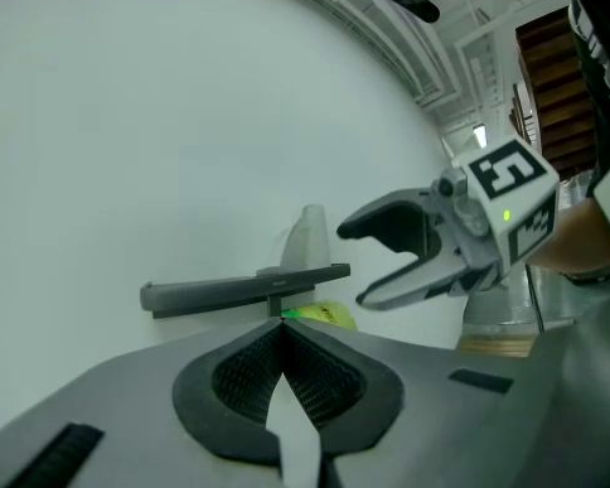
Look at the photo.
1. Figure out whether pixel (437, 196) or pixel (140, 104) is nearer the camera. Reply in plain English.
pixel (437, 196)
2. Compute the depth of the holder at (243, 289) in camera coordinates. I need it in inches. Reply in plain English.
It's roughly 7.3 inches from the lens.
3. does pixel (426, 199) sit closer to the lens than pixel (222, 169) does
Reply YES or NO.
YES
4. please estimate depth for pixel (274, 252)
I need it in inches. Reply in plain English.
Estimated at 12.8 inches.
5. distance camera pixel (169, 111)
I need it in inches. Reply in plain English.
Depth: 8.7 inches.
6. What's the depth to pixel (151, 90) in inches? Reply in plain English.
Approximately 7.8 inches.
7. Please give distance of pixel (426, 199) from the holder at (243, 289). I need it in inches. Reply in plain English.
About 8.1 inches, straight-line.
